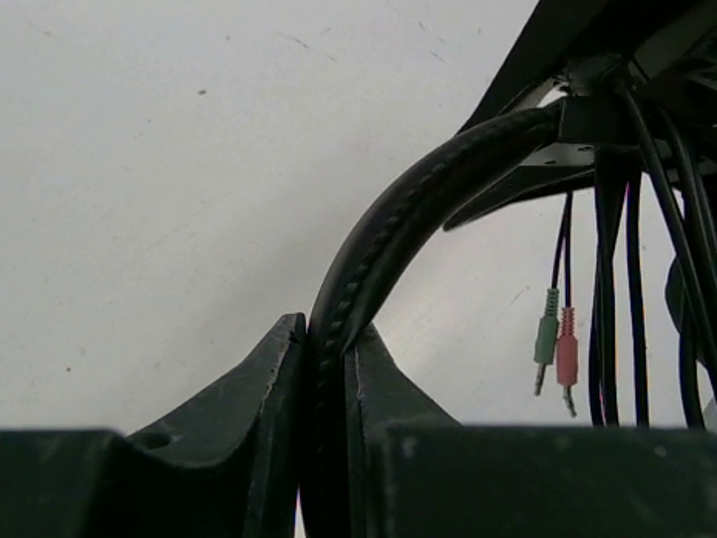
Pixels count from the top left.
- depth to the surface at x=158, y=241: 46.7 centimetres
- 3D distance between the surface at x=507, y=289 and the surface at x=430, y=57: 25.6 centimetres
- the surface at x=357, y=149 z distance from camera: 53.1 centimetres
- line length the surface at x=357, y=149 to the surface at x=158, y=241: 18.7 centimetres
